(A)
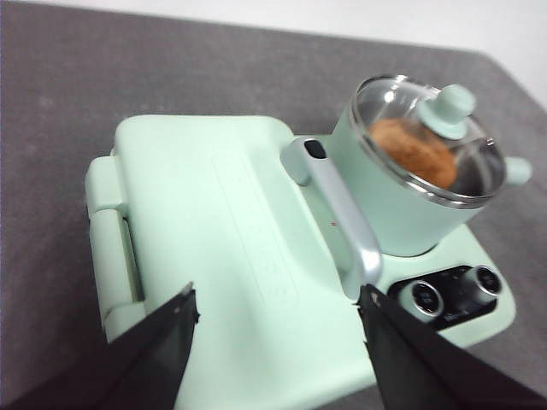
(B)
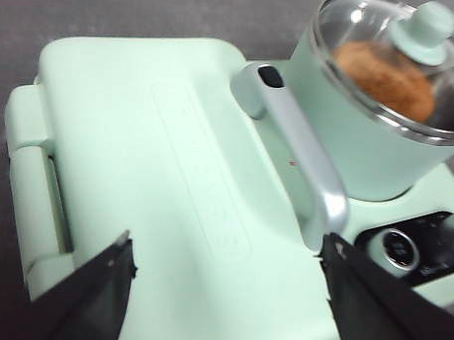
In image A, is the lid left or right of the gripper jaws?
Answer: Right
